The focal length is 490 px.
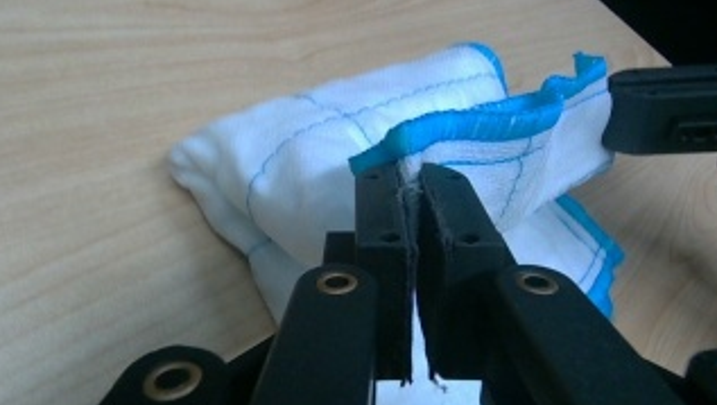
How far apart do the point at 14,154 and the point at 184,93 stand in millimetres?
61

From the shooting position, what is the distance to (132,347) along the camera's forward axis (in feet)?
0.429

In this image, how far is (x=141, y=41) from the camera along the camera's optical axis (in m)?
0.195

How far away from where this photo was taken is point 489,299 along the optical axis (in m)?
0.073

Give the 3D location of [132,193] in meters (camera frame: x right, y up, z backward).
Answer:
(-0.072, 0.003, -0.156)

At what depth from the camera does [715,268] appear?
0.265 m

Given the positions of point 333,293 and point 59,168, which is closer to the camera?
point 333,293

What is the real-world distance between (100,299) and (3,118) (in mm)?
70

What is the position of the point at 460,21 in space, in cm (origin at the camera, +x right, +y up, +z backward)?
(6.6, 11.8, -31.6)

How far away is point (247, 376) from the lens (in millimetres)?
66

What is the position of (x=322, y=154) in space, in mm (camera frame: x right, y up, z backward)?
(-10, 13, -135)

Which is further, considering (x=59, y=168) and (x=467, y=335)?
(x=59, y=168)

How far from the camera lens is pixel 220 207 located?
15.8 centimetres

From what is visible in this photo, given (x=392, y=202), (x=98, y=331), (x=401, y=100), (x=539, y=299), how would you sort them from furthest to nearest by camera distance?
1. (x=401, y=100)
2. (x=98, y=331)
3. (x=392, y=202)
4. (x=539, y=299)

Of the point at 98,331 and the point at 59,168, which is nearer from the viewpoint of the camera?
the point at 98,331

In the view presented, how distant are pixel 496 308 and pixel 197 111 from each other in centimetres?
14.9

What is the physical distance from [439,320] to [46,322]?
0.105 metres

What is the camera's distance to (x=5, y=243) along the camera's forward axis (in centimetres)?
13.3

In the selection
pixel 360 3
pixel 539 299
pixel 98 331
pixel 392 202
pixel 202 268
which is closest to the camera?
pixel 539 299

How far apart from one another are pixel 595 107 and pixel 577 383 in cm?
13.2

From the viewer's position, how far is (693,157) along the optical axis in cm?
33.6

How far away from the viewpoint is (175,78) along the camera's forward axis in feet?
0.628

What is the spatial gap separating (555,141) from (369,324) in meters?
0.114
